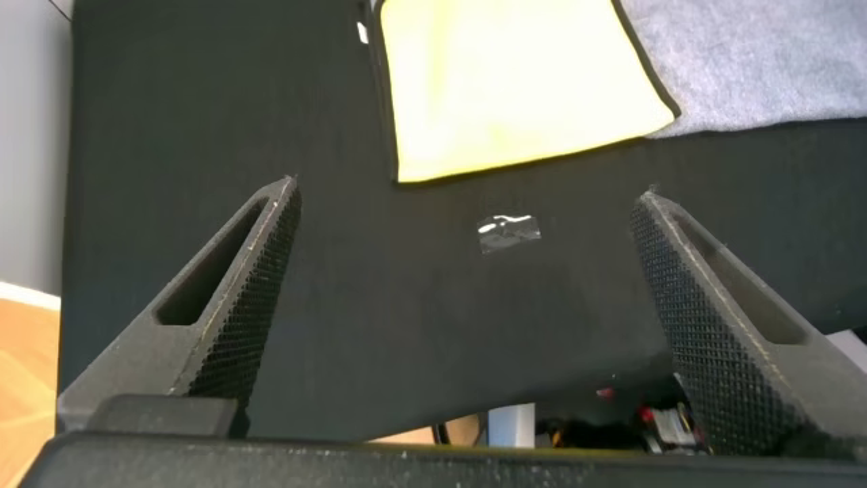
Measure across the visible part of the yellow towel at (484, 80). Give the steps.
Real size ≈ 28.3 cm
Opposite edges: (391, 92), (640, 62)
Apparent size = √((640 - 391)² + (92 - 62)²) = 251 px
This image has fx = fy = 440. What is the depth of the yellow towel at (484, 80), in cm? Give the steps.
Distance = focal length × real size / apparent size = 440 × 28.3 / 251 = 49.6 cm
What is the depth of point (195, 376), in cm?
6.9
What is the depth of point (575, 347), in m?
0.390
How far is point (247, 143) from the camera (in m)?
0.474
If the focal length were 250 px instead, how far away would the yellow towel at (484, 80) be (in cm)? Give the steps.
Distance = focal length × real size / apparent size = 250 × 28.3 / 251 = 28.2 cm
